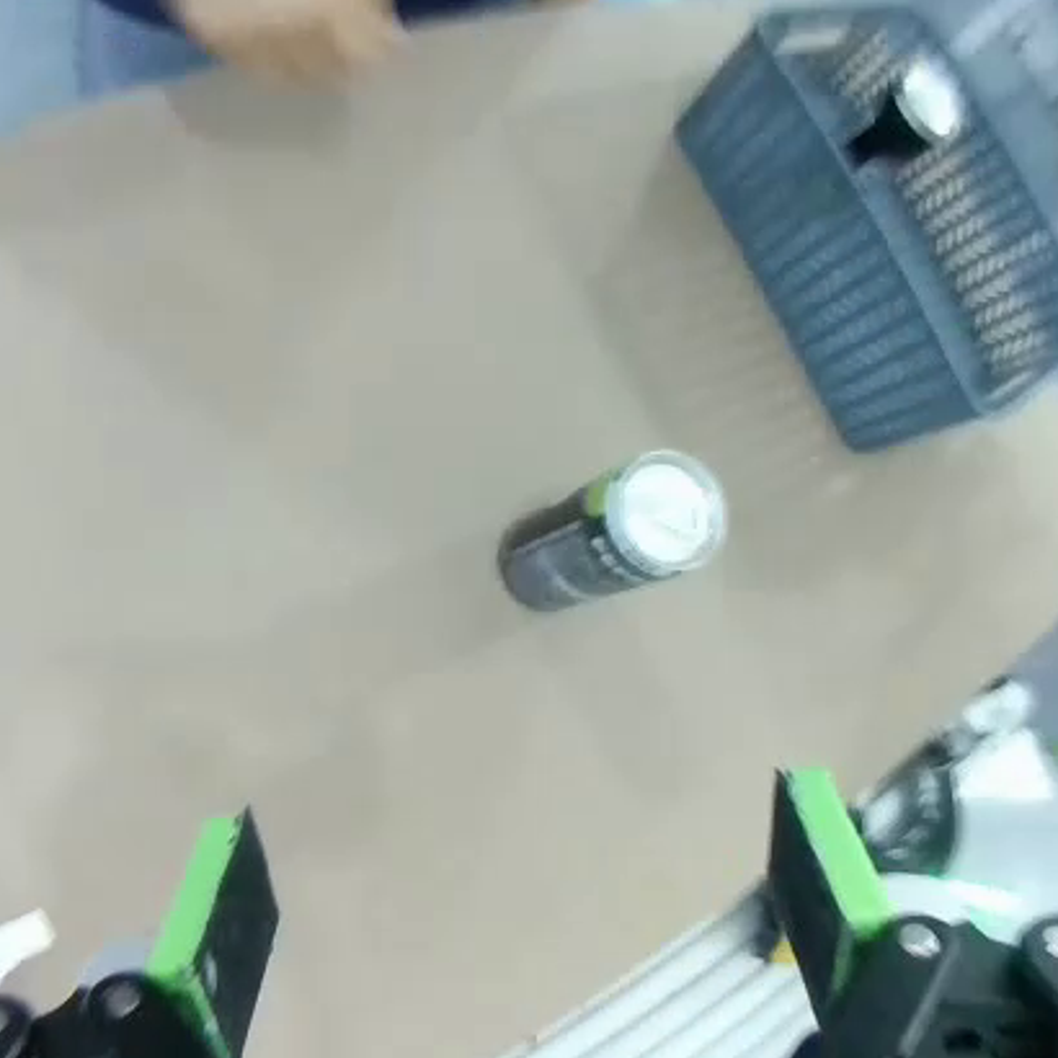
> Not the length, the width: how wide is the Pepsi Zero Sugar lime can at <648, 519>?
Something like 5.1 centimetres.
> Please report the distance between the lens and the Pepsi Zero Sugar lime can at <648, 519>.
40.2 centimetres, roughly.
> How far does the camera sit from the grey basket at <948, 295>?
69.3 centimetres from the camera.
